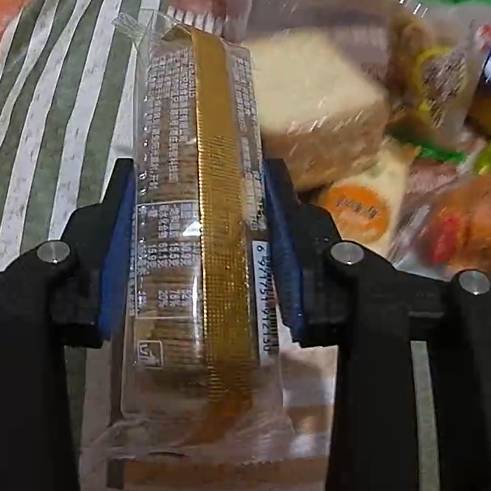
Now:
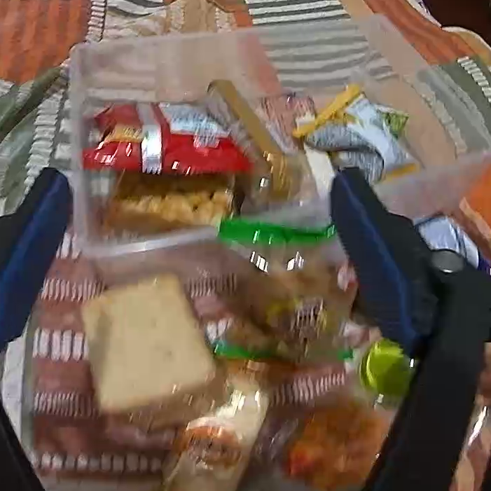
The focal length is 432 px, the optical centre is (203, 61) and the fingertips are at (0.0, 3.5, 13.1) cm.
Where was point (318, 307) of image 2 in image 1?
[462, 60]
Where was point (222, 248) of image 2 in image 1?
out of view
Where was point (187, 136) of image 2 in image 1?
out of view
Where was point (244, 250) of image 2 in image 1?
out of view
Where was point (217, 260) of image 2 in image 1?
[359, 24]
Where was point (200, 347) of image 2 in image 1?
[361, 79]
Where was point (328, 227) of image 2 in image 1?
out of view
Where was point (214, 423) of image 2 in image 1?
[361, 184]
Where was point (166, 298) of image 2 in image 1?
[317, 46]
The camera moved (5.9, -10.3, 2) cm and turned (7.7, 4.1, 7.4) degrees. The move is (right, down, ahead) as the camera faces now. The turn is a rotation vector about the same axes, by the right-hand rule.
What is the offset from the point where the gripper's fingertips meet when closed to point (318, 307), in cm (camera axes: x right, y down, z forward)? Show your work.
Same point in image 1: (462, 60)
Lens distortion: too large to triangulate
Depth: about 16.9 cm
Right of the camera: about 5.3 cm
Down from the camera: about 11.2 cm
Offset = (right, down, depth) - fingertips = (5.3, 11.2, 16.9) - (0.0, 3.5, 13.1) = (5.3, 7.7, 3.8) cm
Between the fingers? no
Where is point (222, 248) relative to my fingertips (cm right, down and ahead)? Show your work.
Same point in image 1: out of view, so can't triangulate
Depth: about 18.7 cm
Right of the camera: about 0.9 cm
Down from the camera: about 8.7 cm
Offset = (right, down, depth) - fingertips = (0.9, 8.7, 18.7) - (0.0, 3.5, 13.1) = (0.9, 5.2, 5.6) cm
Between the fingers? no
